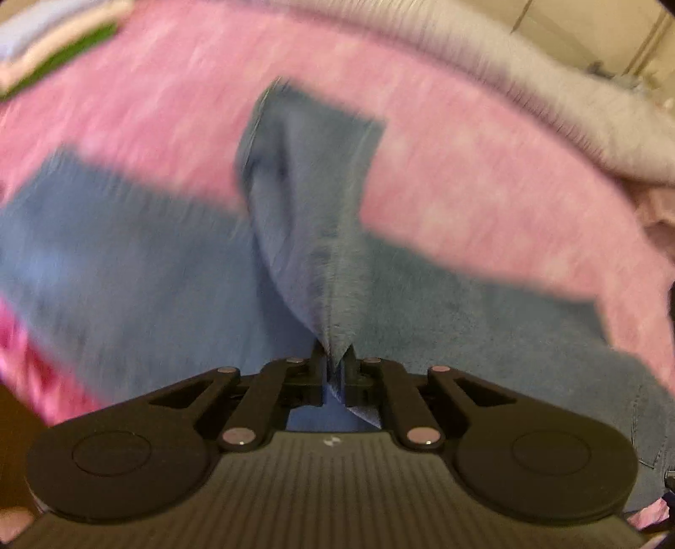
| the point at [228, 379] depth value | 3 inches. |
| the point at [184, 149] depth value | 11 inches. |
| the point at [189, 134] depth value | 11 inches. |
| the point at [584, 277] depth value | 14 inches. |
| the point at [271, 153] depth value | 10 inches. |
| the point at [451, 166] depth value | 15 inches. |
